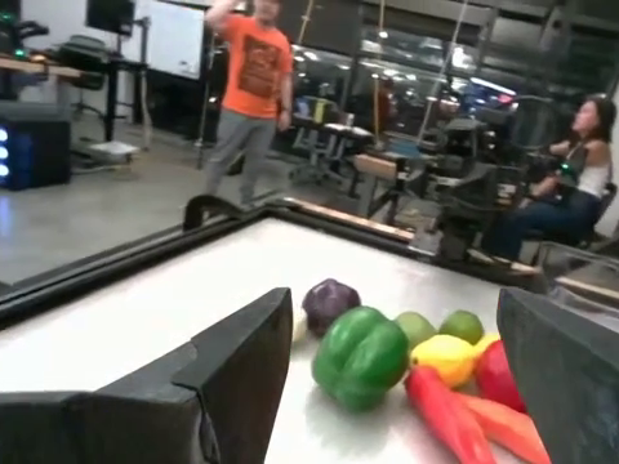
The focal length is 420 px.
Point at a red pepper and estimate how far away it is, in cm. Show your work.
Position in the image: (446, 414)
Opposite edges: (434, 432), (465, 406)
Size in the image = √((465 - 434)² + (432 - 406)²) = 40 px
True size ≈ 3.1 cm
Depth = focal length · true size / size in the image = 420 · 3.1 / 40 = 32.5 cm
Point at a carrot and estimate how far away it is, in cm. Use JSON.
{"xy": [510, 429], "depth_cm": 34.1}
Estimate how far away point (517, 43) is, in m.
4.30
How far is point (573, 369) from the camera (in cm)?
7.5
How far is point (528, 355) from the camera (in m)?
0.09
